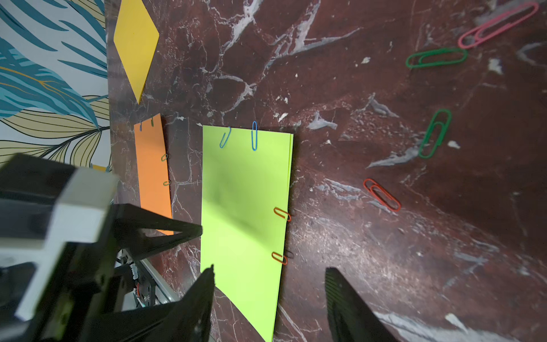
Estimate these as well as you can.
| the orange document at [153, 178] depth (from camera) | 38.6 cm |
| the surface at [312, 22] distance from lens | 16.0 cm |
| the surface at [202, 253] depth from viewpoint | 29.4 cm |
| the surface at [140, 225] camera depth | 18.3 cm |
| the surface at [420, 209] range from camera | 12.5 cm |
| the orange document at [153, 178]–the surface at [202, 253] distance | 19.0 cm |
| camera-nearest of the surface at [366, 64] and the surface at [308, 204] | the surface at [366, 64] |
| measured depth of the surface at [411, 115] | 12.4 cm |
